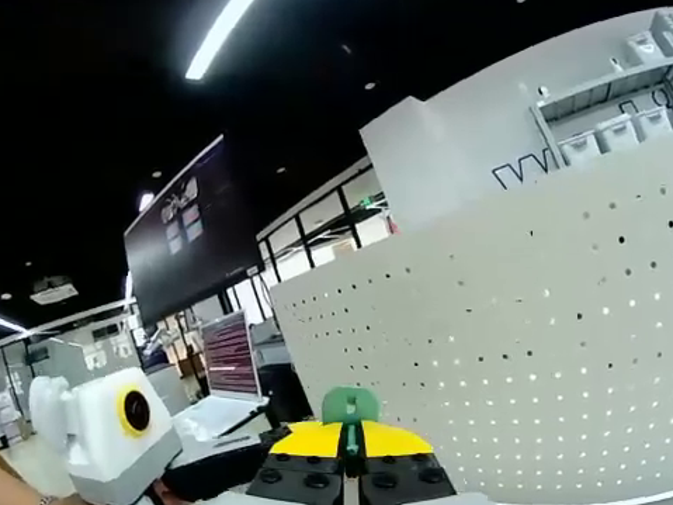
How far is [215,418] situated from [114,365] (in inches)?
212.67

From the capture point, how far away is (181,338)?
391.4 centimetres

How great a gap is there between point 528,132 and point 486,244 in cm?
257.9

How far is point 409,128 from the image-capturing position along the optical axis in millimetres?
2708

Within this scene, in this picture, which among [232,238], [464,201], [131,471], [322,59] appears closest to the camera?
[131,471]

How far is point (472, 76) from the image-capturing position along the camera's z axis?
2250 mm

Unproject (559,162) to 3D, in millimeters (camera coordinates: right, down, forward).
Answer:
(1423, -630, 1464)

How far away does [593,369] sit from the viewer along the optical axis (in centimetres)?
17.0

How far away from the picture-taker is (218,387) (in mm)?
821

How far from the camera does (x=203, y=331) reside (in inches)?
36.38

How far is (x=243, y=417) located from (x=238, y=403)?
0.115 meters

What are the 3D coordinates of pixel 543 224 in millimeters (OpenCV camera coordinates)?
(165, -27, 198)

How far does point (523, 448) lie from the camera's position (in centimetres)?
21.7

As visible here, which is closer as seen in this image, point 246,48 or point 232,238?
point 232,238

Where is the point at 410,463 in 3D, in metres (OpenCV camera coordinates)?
(0.021, 0.060, 0.068)

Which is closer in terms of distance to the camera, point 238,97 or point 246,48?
point 246,48

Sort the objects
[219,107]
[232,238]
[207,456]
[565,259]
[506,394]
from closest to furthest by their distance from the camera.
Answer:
[207,456] → [565,259] → [506,394] → [232,238] → [219,107]

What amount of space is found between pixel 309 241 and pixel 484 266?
4608mm

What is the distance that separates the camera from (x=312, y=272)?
40.0 centimetres

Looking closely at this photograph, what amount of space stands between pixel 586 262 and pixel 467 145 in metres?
2.683

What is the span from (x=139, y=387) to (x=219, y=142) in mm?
647

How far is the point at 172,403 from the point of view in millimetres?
3118

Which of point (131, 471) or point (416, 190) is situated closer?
point (131, 471)
